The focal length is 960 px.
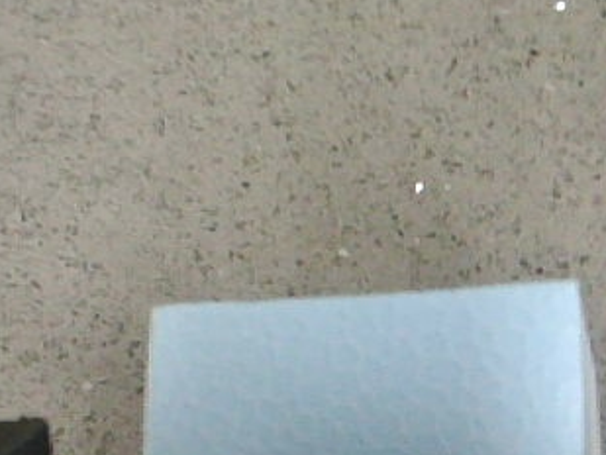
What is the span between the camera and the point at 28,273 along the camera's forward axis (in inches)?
11.57

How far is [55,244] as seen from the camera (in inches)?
11.59

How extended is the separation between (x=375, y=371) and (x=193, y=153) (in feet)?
0.576

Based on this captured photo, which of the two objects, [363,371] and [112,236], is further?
[112,236]

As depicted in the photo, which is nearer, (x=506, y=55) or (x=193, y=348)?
(x=193, y=348)

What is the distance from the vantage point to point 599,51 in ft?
0.852

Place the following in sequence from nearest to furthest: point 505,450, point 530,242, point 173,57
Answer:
point 505,450
point 530,242
point 173,57

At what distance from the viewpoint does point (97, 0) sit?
1.052ft

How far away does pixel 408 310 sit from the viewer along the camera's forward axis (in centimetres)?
12.5

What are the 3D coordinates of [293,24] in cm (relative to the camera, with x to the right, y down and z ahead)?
(-0.3, -6.1, 29.4)

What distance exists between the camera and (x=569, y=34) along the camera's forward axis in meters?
0.264

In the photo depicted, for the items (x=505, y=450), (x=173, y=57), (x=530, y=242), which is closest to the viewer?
(x=505, y=450)

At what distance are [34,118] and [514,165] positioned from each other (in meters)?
0.154

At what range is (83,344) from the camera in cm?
28.0

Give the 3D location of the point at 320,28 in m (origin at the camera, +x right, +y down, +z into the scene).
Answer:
(0.005, -0.060, 0.290)

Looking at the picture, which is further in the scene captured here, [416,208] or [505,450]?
[416,208]

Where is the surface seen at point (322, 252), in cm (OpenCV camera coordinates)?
(0.5, 0.7, 26.6)

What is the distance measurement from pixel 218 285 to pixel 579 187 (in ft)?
0.337

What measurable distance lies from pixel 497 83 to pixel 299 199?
0.064m

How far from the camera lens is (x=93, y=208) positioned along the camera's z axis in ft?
0.966

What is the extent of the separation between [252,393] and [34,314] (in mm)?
175

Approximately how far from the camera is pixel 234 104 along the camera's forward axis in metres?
0.291

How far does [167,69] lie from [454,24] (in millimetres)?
90
